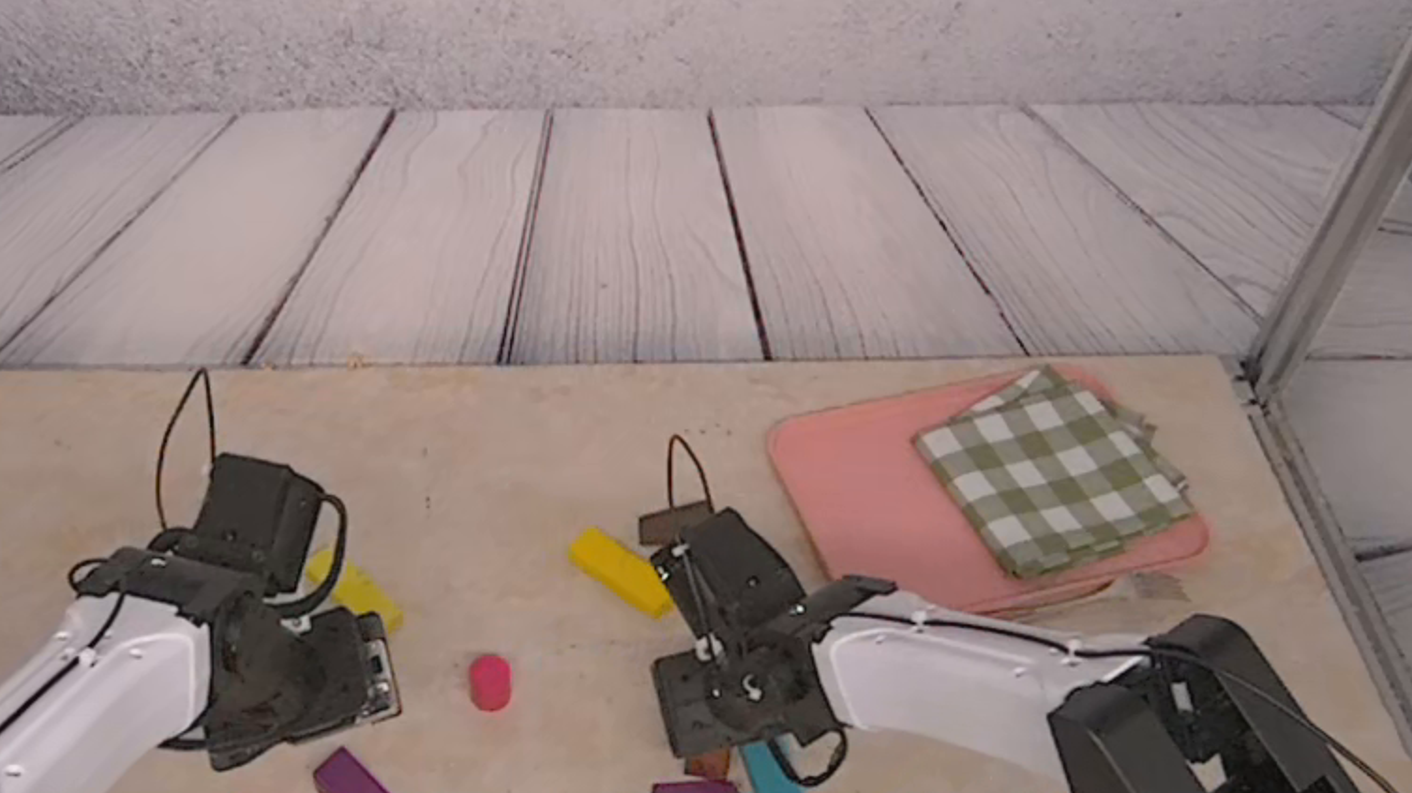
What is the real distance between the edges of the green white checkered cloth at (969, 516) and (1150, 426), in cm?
18.1
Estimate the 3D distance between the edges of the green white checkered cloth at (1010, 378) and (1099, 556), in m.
0.18
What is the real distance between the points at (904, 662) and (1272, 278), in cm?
73.2
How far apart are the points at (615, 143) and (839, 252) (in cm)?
21.9
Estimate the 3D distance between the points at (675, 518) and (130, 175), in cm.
51.4
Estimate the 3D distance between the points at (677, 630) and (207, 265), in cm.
50.3
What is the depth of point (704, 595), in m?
0.83
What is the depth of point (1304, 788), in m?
0.55
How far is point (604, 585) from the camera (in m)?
1.09
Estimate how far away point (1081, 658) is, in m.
0.60
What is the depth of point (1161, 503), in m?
1.12
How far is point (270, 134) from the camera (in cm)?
109.4
